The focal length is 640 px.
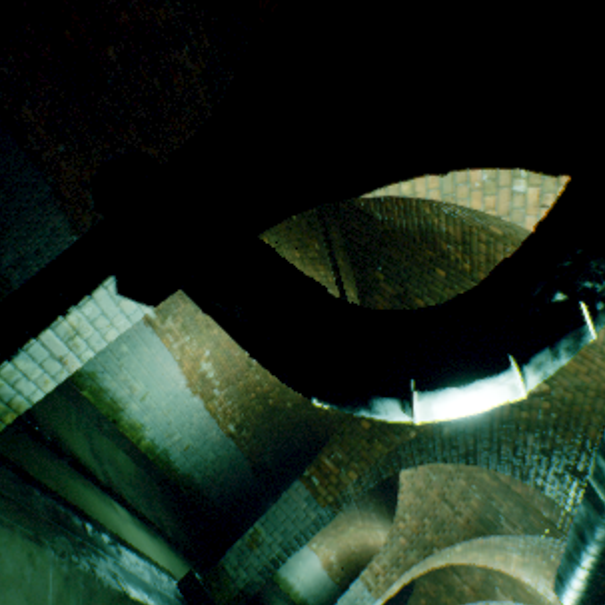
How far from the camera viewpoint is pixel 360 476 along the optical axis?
7824 mm

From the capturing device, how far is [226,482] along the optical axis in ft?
54.5

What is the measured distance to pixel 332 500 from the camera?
774 cm

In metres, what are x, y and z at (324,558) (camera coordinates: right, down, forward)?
(0.64, 9.37, 24.84)

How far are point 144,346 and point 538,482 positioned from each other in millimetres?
6744

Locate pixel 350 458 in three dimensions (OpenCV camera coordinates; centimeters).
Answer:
(52, 182, 791)

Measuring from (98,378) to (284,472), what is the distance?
27.7 feet

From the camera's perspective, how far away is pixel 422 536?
11948 mm

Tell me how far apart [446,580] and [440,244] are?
11.6 meters

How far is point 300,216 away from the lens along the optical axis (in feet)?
29.4

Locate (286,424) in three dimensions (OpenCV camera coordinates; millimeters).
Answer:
(-503, 2998, 16480)

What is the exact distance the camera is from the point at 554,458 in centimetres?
803

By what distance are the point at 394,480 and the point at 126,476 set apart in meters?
7.11

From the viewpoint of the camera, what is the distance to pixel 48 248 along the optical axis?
9.05 m

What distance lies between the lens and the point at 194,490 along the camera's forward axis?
15.8 metres

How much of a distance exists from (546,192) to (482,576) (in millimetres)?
12931

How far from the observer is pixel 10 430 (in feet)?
26.2
